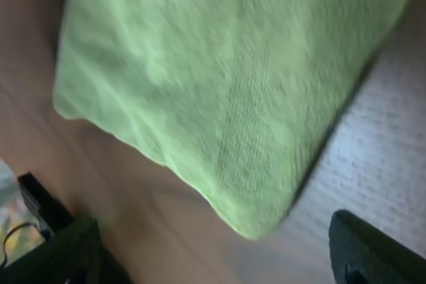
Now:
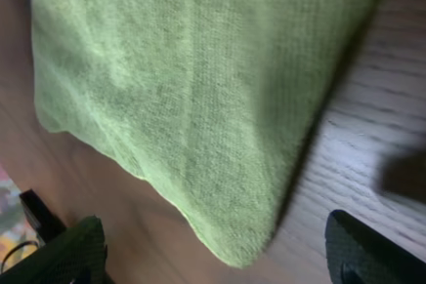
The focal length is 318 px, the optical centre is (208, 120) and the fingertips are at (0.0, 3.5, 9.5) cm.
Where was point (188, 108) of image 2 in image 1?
[223, 106]
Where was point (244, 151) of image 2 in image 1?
[273, 143]
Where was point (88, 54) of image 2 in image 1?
[124, 51]
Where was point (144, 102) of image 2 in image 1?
[180, 98]
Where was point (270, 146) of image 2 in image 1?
[297, 140]
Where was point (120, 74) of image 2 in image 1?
[156, 71]
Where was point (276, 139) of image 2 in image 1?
[303, 134]
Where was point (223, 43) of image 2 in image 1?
[261, 54]
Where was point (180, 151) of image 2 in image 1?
[214, 142]
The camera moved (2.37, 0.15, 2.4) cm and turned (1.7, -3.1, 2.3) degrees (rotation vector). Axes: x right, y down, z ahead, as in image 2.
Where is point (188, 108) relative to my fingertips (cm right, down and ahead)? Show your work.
Match in image 1: (223, 106)
Lens distortion: small
With the camera's turn undone = (223, 106) rotated by (-1.7, 3.1, -2.3) degrees = (240, 114)
Disparity in x = 240 - 188 = 52 px
Pixels from centre = 240 - 208 = 32 px
Depth = (focal length * move right - pixels from centre * move ahead) / disparity = (318 * 2.37 - 32 * 2.4) / 52 = (753.66 - 76.8) / 52 = 676.86 / 52 = 13.0 cm
Right of the camera = (x - centre x) * depth / focal length = (188 - 208) * 13.0 / 318 = -0.8 cm
Down from the camera = (y - centre y) * depth / focal length = (108 - 120) * 13.0 / 318 = -0.5 cm
Offset = (right, down, depth) - fingertips = (-0.8, -0.5, 13.0) - (0.0, 3.5, 9.5) = (-0.8, -4.0, 3.5) cm
If I closed now, would that point be between the fingertips? no
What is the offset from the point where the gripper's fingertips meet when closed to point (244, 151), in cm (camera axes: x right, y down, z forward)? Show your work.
Match in image 1: (273, 143)
Lens distortion: small
With the camera's turn undone = (273, 143) rotated by (-1.7, 3.1, -2.3) degrees = (292, 150)
Disparity in x = 292 - 244 = 48 px
Pixels from centre = 292 - 208 = 84 px
Depth = (focal length * move right - pixels from centre * move ahead) / disparity = (318 * 2.37 - 84 * 2.4) / 48 = (753.66 - 201.6) / 48 = 552.06 / 48 = 11.5 cm
Right of the camera = (x - centre x) * depth / focal length = (244 - 208) * 11.5 / 318 = 1.3 cm
Down from the camera = (y - centre y) * depth / focal length = (151 - 120) * 11.5 / 318 = 1.1 cm
Offset = (right, down, depth) - fingertips = (1.3, 1.1, 11.5) - (0.0, 3.5, 9.5) = (1.3, -2.4, 2.0) cm
If I closed now, would that point be between the fingertips? no
